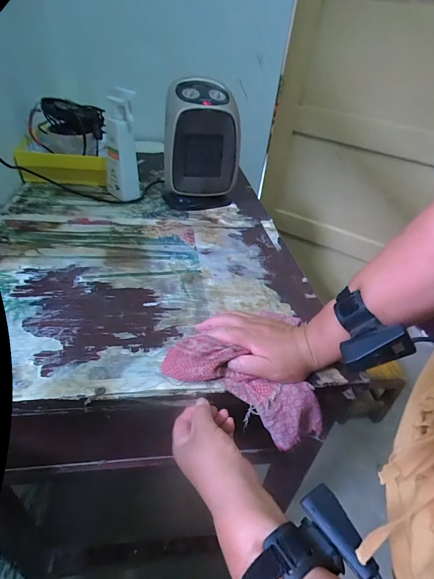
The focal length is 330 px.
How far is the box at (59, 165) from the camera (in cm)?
88.1
